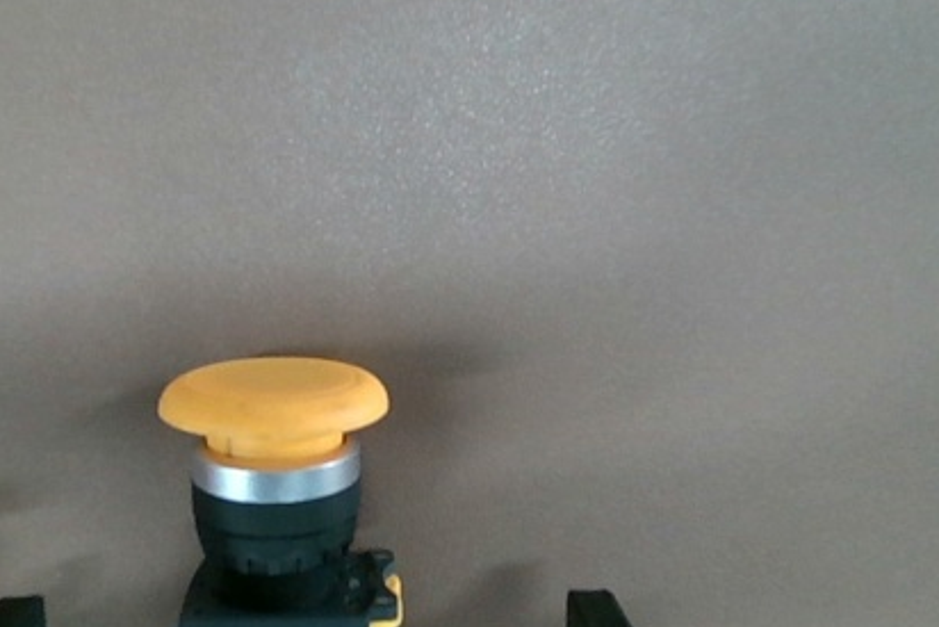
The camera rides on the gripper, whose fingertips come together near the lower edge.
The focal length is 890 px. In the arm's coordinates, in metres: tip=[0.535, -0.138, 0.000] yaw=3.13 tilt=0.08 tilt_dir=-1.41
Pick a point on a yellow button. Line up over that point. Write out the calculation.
Yellow button: pixel (272, 491)
Spot straight below the gripper: (307, 609)
Error right in the image ≈ -0.004 m
Error up in the image ≈ 0.026 m
Image right, in the arm's axes = (cos(yaw), sin(yaw)) = (cos(3.13), sin(3.13)) = (-1.000, 0.012)
Image up, in the arm's axes = (-sin(yaw), cos(yaw)) = (-0.012, -1.000)
Move = error right × image right + error up × image up = -0.004 × (-1.000, 0.012) + 0.026 × (-0.012, -1.000) = (0.004, -0.026) m
Goal = tip + move = (0.535, -0.138) + (0.004, -0.026) = (0.539, -0.164) m
Length of the move = √(0.004² + (-0.026)²) = 0.026 m
Lined up to begin with (within 0.02 m)? 0.026 ≥ 0.02, so no
